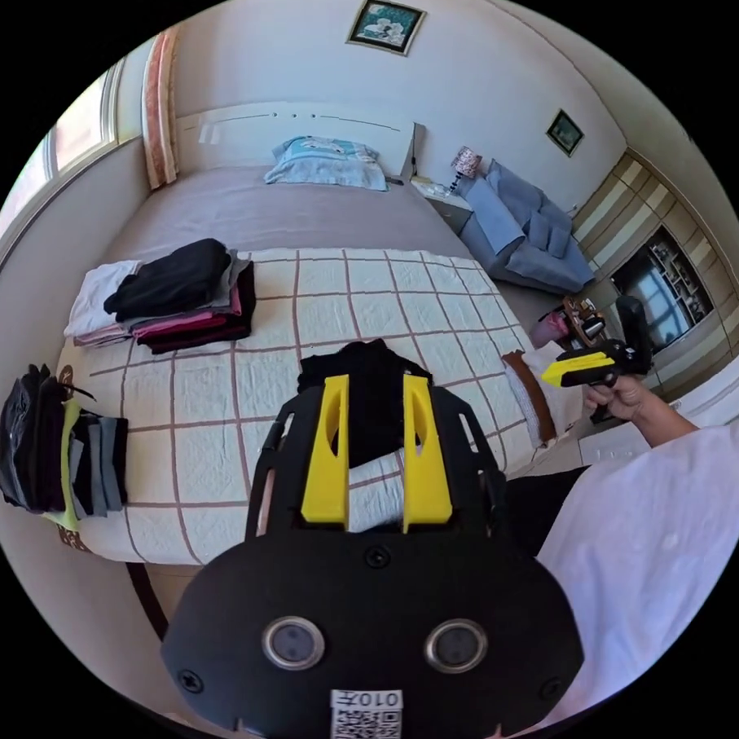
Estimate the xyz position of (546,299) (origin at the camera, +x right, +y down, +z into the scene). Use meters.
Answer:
(2.298, -0.939, 2.382)

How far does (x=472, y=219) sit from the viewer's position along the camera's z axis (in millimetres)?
1784

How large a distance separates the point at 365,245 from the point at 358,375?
24.34 inches

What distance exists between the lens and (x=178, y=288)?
353mm

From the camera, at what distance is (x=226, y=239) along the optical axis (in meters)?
0.735

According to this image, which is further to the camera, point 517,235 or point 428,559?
point 517,235

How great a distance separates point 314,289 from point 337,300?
8.6cm

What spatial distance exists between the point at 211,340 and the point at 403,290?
0.636m

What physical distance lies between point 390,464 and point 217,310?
530mm

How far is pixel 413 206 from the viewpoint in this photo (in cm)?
126.3

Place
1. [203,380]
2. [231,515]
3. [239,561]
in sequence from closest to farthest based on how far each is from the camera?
[239,561] < [231,515] < [203,380]

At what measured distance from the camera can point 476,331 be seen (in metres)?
0.796

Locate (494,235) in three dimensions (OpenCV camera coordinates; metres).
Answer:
(1.068, -1.161, 1.612)

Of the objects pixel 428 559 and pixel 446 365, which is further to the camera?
pixel 446 365

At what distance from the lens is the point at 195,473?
376 millimetres

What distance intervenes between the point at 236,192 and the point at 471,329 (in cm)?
143.2

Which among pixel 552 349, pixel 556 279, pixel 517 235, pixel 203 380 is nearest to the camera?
pixel 203 380

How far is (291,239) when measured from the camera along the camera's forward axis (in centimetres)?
80.4

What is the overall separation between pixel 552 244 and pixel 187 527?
12.452 ft

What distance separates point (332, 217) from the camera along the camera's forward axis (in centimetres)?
95.2

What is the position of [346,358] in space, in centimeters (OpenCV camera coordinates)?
(-5.9, -2.7, 58.6)

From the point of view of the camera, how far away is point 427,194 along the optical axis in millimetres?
1581

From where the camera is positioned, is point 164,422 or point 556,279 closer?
point 164,422
